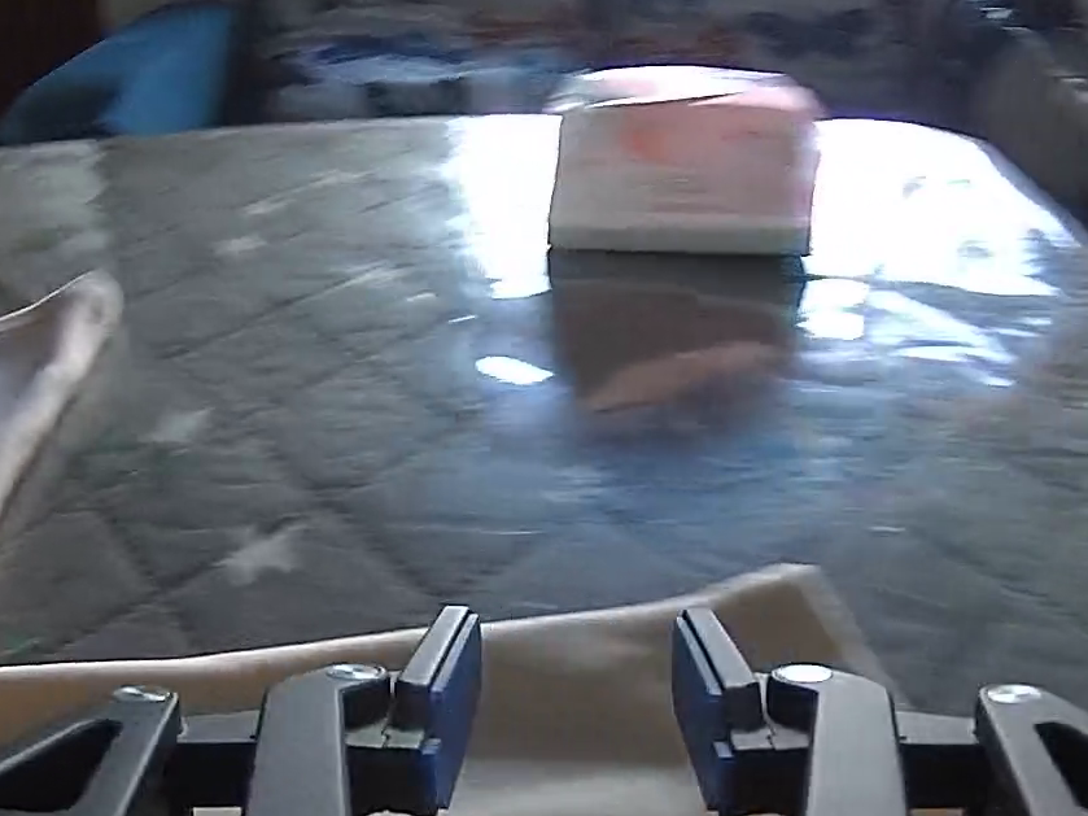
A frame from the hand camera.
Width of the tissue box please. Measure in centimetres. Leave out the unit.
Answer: 10.6
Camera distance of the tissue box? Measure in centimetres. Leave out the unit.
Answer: 38.1
